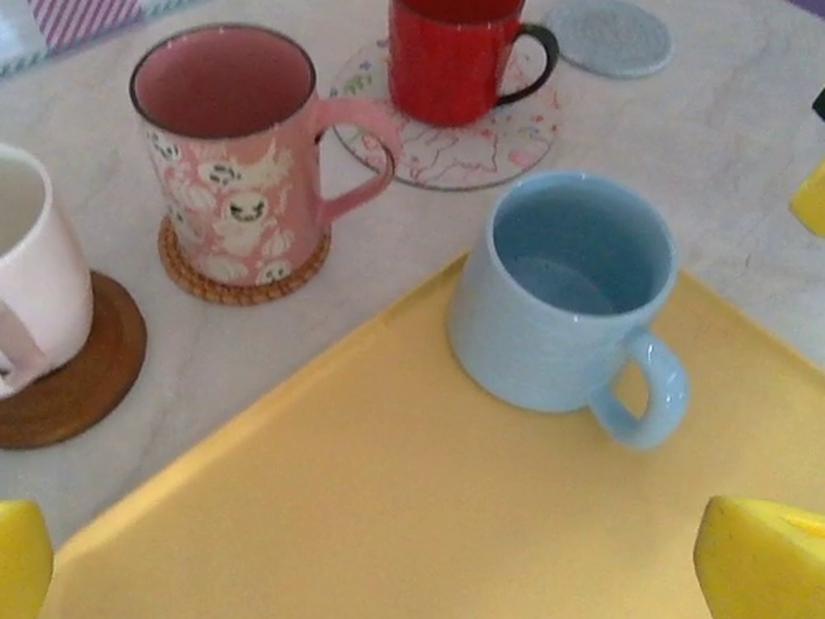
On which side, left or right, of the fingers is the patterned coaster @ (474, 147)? right
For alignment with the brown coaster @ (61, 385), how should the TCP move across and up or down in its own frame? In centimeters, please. left: 16.0 centimeters; down: 12.1 centimeters
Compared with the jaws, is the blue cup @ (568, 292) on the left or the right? right
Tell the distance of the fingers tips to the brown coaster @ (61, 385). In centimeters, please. about 29.3 centimeters
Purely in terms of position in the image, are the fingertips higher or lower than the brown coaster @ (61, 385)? lower
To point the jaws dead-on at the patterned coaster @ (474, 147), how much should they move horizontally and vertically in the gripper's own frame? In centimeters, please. right: 7.6 centimeters; down: 3.9 centimeters
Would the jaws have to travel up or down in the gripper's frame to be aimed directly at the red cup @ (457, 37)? up
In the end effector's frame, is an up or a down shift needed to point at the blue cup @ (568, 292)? down
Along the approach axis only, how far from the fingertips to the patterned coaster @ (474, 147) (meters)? about 0.389 meters
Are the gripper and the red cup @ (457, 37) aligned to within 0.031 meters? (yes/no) no
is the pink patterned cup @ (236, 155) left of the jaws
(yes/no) yes
